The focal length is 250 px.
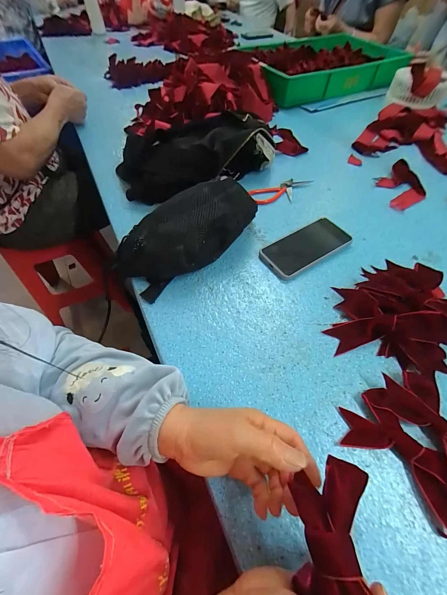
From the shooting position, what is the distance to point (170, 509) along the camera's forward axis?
0.361 meters

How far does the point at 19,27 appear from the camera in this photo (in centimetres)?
139.1

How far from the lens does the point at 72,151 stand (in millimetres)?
751

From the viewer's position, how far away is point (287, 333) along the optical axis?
0.364 meters

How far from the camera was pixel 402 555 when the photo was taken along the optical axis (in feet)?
0.774

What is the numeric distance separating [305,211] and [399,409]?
15.05 inches

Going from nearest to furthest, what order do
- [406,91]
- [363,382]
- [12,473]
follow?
[12,473], [363,382], [406,91]

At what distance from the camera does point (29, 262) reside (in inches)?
32.96

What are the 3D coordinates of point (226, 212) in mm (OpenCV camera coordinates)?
(5, -133, 393)

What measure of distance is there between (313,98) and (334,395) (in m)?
0.919

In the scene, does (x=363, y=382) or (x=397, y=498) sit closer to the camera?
(x=397, y=498)

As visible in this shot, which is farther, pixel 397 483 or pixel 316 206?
pixel 316 206

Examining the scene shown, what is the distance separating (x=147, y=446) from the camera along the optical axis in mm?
237

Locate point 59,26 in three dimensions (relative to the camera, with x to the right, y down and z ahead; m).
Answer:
(-0.774, -1.281, 1.186)

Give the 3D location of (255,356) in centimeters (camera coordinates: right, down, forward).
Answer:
(4.5, 8.1, 34.6)

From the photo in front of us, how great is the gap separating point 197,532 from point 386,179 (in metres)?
0.747

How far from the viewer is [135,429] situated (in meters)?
0.229

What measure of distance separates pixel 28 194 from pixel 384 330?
84.8cm

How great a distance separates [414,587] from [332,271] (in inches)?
14.42

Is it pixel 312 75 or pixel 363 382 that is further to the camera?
pixel 312 75

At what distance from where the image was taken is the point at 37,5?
50.64 inches

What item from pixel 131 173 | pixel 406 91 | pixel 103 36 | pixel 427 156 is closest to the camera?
pixel 131 173

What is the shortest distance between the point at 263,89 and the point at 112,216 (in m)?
0.619
